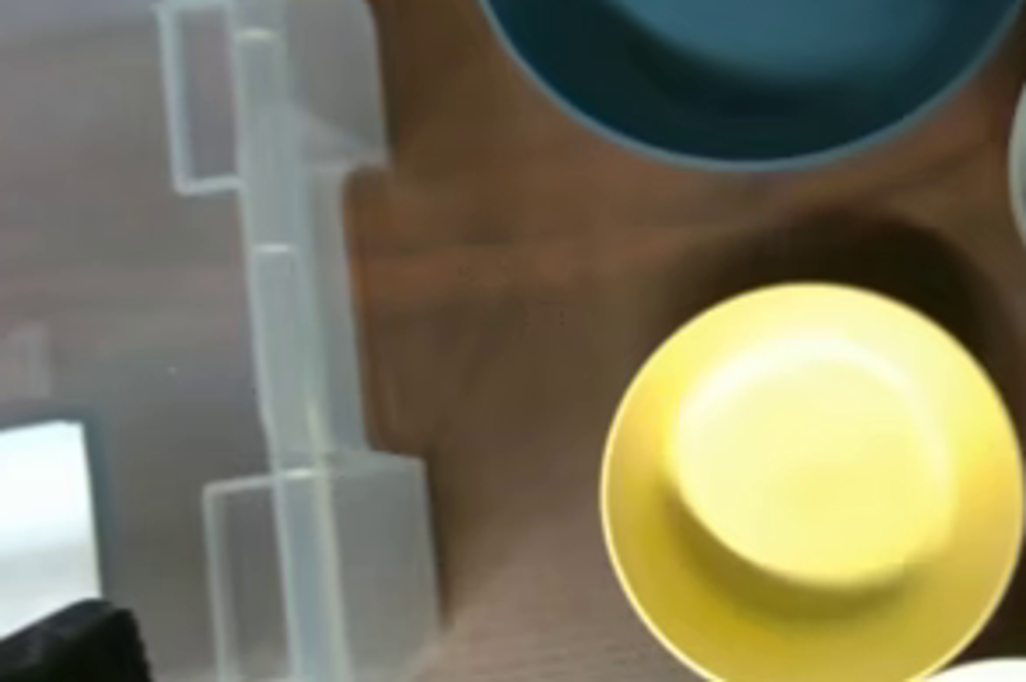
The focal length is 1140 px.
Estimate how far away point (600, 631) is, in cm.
37.1
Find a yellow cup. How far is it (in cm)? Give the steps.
Position in the image: (814, 501)
Edges: (625, 589), (1000, 401)
Size in the image = sqrt((1000 - 625)**2 + (589 - 401)**2) = 419 px
True size ~ 12.2 cm
Distance from the camera = focal length * true size / size in the image = 1140 * 12.2 / 419 = 33.2 cm
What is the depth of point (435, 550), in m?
0.379
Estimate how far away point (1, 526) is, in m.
0.390
